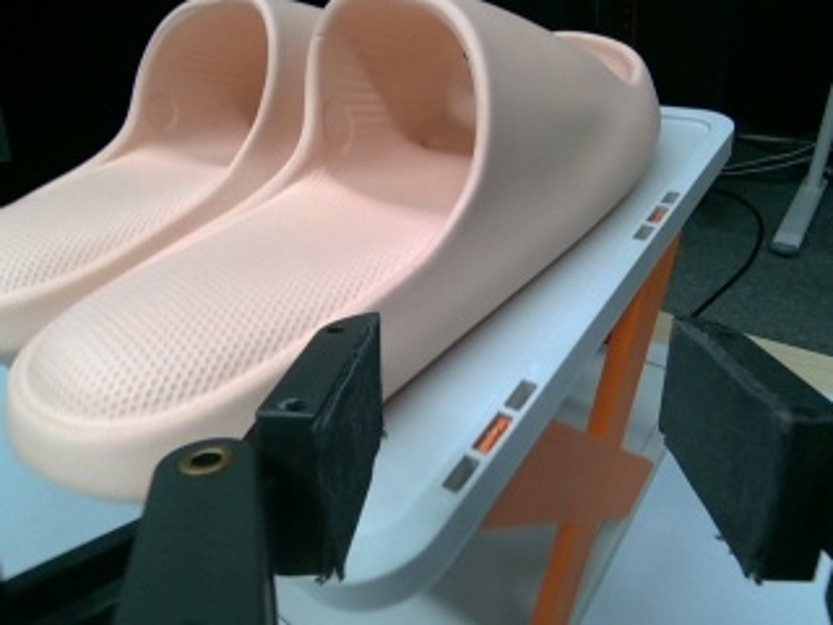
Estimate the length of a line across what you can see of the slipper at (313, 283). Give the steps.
Actual size ≈ 17.2 cm
Endpoints: (122, 498), (539, 30)
Size in the image = √((539 − 122)² + (498 − 30)²) = 627 px
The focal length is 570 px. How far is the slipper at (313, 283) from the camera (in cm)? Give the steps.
Depth = focal length × actual size ÷ size in the image = 570 × 17.2 ÷ 627 = 15.6 cm
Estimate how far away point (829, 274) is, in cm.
143.7
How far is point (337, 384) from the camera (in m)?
0.08
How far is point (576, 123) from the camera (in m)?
0.18
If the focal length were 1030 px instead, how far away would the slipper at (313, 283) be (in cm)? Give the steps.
Depth = focal length × actual size ÷ size in the image = 1030 × 17.2 ÷ 627 = 28.3 cm
